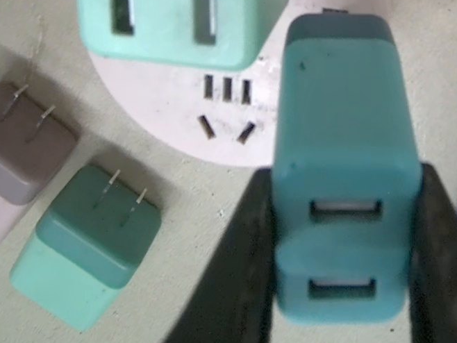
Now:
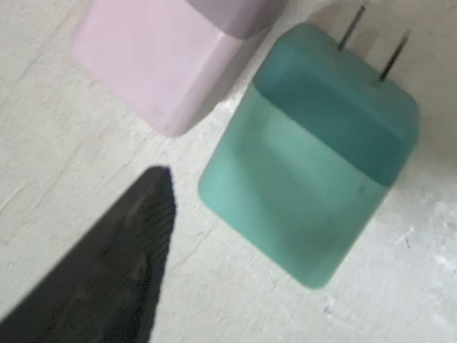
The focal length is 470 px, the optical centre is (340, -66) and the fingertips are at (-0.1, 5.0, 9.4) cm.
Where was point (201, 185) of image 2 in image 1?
[11, 273]
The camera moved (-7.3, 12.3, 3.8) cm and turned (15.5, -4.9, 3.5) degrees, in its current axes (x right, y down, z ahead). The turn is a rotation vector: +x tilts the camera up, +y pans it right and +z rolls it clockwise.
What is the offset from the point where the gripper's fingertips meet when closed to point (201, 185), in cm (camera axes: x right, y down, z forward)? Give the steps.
Same point in image 1: (11, 273)
Lens distortion: small, but non-square pixels can throw off triangulation
Estimated depth ≈ 11.9 cm
Right of the camera ≈ -3.5 cm
Down from the camera ≈ 5.9 cm
Offset = (right, down, depth) - fingertips = (-3.5, 5.9, 11.9) - (-0.1, 5.0, 9.4) = (-3.4, 0.9, 2.5) cm
If I closed now, would that point be between the fingertips? no
